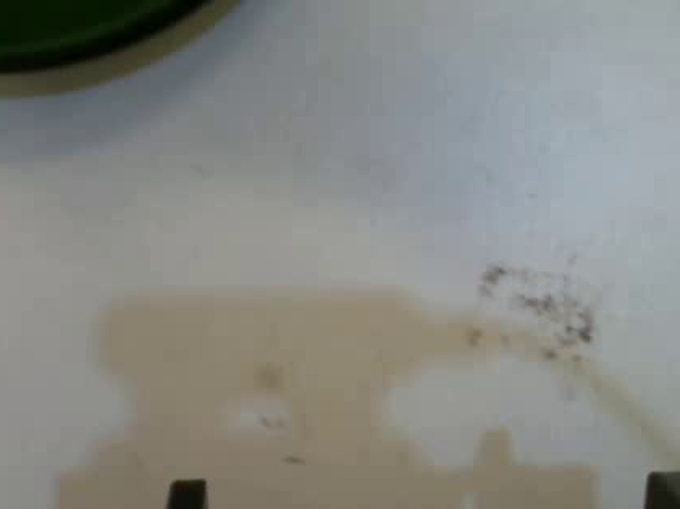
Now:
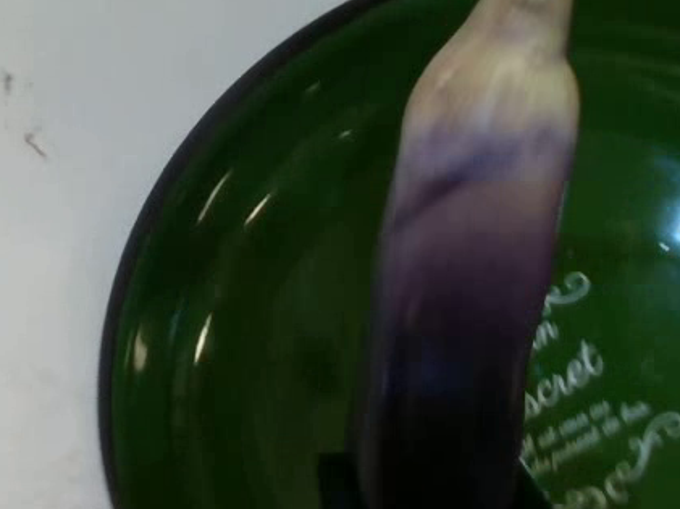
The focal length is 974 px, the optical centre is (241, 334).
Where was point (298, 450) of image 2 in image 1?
out of view
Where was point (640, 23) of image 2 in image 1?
out of view
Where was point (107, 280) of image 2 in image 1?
out of view
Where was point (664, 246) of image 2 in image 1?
out of view
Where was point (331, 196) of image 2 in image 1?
out of view
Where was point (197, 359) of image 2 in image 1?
out of view
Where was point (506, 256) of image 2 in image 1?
out of view
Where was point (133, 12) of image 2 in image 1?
out of view
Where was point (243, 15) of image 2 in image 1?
out of view
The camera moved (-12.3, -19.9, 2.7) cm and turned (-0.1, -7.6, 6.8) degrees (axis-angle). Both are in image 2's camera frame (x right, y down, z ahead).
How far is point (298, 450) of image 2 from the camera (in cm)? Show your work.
In image 1: out of view, so can't triangulate
Estimated depth ≈ 27.9 cm
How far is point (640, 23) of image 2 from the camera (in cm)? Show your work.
In image 1: out of view, so can't triangulate
Estimated depth ≈ 23.1 cm
